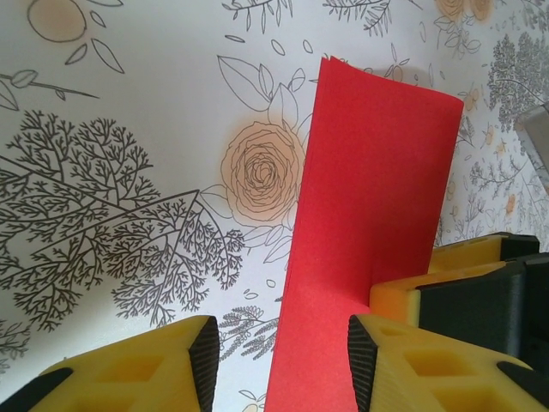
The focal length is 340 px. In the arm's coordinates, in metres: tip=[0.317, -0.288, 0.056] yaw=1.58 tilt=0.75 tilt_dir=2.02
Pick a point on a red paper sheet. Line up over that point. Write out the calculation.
Red paper sheet: pixel (382, 141)
Spot straight below the gripper: (213, 287)
Offset right in the picture ≈ 0.088 m
Offset up in the picture ≈ 0.053 m
Picture right, in the arm's axes = (cos(yaw), sin(yaw)) = (cos(1.58), sin(1.58)) = (-0.009, 1.000)
Picture up, in the arm's axes = (-sin(yaw), cos(yaw)) = (-1.000, -0.009)
Move = offset right · picture right + offset up · picture up = 0.088 · (-0.009, 1.000) + 0.053 · (-1.000, -0.009) = (-0.054, 0.088) m
Target = tip + move = (0.317, -0.288) + (-0.054, 0.088) = (0.263, -0.200) m
Distance to move = √((-0.054)² + 0.088²) = 0.103 m
Lined up to begin with (within 0.02 m)? 0.103 ≥ 0.02, so no
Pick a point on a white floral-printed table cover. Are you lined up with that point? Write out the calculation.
White floral-printed table cover: pixel (153, 156)
Spot straight below the gripper: (213, 287)
Offset right in the picture ≈ -0.020 m
Offset up in the picture ≈ 0.048 m
Picture right, in the arm's axes = (cos(yaw), sin(yaw)) = (cos(1.58), sin(1.58)) = (-0.009, 1.000)
Picture up, in the arm's axes = (-sin(yaw), cos(yaw)) = (-1.000, -0.009)
Move = offset right · picture right + offset up · picture up = -0.020 · (-0.009, 1.000) + 0.048 · (-1.000, -0.009) = (-0.048, -0.020) m
Target = tip + move = (0.317, -0.288) + (-0.048, -0.020) = (0.269, -0.308) m
Distance to move = √((-0.048)² + (-0.020)²) = 0.052 m
Lined up (within 0.02 m)? 0.052 ≥ 0.02, so no
